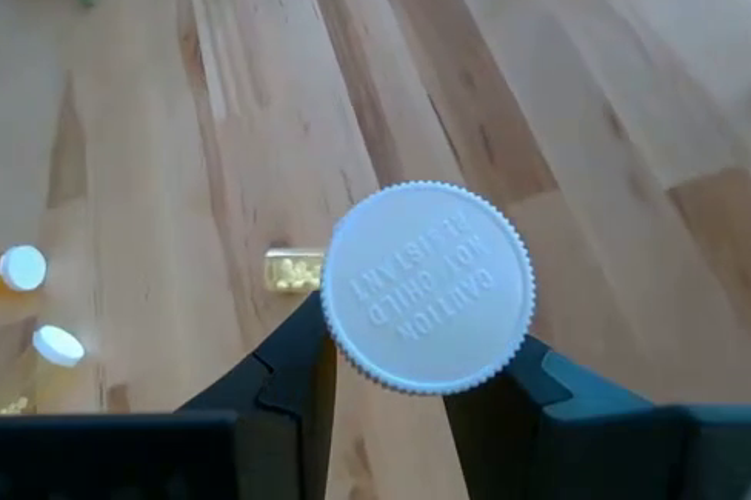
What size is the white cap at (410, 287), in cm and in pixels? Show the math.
Actual span ≈ 2.9 cm
Edges: (322, 287), (534, 287)
Span in the image = 534 - 322 = 212 px
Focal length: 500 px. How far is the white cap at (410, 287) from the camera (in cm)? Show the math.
Depth = focal length × actual span / span in the image = 500 × 2.9 / 212 = 6.8 cm
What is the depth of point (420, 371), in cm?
6.5
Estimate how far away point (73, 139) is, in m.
0.345
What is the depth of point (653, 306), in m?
0.226
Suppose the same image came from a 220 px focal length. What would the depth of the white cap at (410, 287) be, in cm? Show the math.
Depth = focal length × actual span / span in the image = 220 × 2.9 / 212 = 3.0 cm
